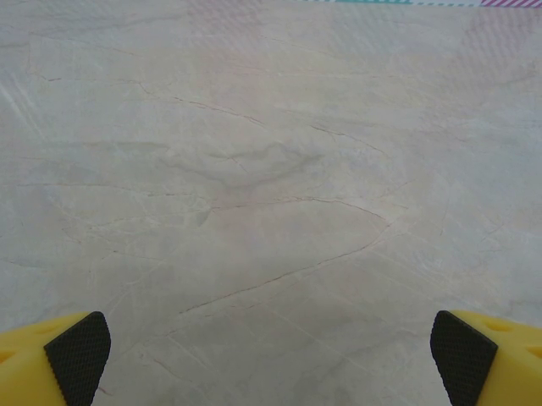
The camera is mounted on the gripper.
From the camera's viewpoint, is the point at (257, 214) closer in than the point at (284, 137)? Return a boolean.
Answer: true
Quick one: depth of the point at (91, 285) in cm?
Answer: 15.5
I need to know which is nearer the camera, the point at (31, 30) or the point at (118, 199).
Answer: point at (118, 199)
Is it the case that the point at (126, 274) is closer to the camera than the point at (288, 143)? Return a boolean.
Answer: true
